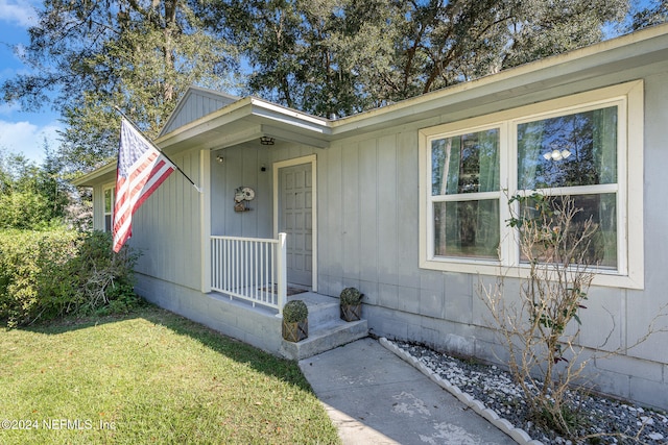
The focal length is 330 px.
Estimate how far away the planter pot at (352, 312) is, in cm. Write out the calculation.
Edge pixels: (340, 313), (361, 313)
True span ~ 27.8 cm
Span in pixels = 361 - 340 = 21 px
Depth = focal length * true span / span in pixels = 330 * 27.8 / 21 = 436.9 cm
